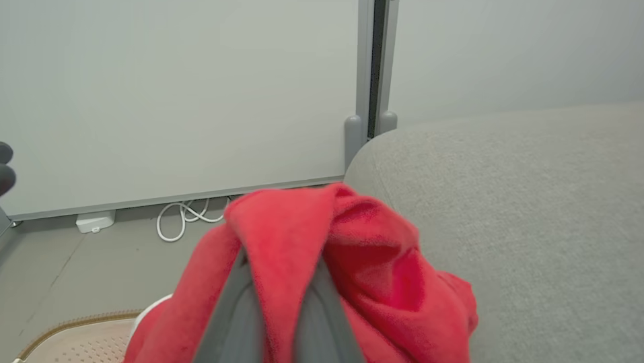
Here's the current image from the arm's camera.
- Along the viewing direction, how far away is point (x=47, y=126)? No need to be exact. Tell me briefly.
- Looks like 66 cm.
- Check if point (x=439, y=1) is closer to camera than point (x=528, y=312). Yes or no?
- no
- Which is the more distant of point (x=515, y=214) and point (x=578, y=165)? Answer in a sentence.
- Point (x=578, y=165), it's more distant.
